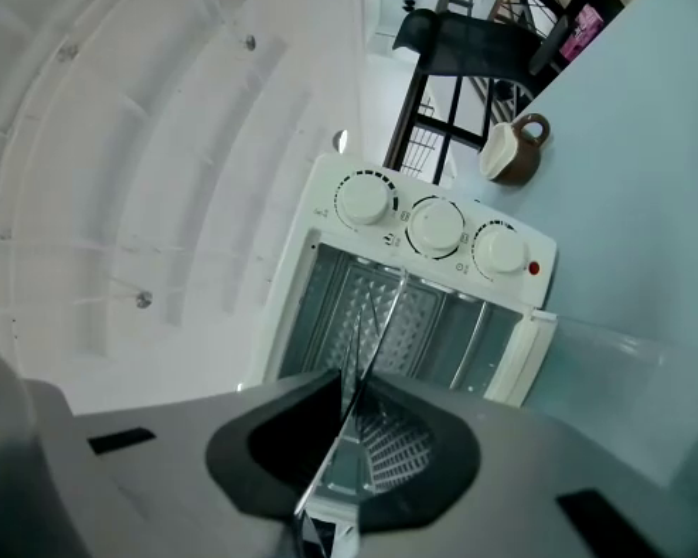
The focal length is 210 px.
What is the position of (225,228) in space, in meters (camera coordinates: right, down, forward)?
(-2.239, -0.892, 3.509)

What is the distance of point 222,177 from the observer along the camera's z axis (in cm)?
302.1

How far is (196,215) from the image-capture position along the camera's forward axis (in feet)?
9.226

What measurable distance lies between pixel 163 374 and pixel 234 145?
3.616m

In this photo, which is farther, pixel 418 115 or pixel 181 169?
pixel 181 169

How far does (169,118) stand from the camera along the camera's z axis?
1.692 m

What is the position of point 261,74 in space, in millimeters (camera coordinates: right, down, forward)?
(-1547, -3548, 2661)

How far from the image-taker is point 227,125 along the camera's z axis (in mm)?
2631

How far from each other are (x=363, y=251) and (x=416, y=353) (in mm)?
330

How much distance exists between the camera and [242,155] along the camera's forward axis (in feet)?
10.485

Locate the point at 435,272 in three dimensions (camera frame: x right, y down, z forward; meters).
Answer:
(0.073, -0.005, 0.173)

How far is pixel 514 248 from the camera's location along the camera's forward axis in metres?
0.154

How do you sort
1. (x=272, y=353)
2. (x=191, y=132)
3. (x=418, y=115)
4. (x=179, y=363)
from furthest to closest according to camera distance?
(x=179, y=363) → (x=191, y=132) → (x=418, y=115) → (x=272, y=353)

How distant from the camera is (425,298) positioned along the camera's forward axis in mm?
419

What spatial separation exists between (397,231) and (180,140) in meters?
3.359

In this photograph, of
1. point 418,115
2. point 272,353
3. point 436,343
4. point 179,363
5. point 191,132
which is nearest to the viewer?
point 272,353

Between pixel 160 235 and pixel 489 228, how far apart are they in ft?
11.327

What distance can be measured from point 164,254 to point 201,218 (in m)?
0.821

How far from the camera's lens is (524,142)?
0.215 m

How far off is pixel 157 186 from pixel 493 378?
3.329m

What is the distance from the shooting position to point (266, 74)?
2.741 meters

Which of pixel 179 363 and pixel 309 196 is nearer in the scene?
pixel 309 196
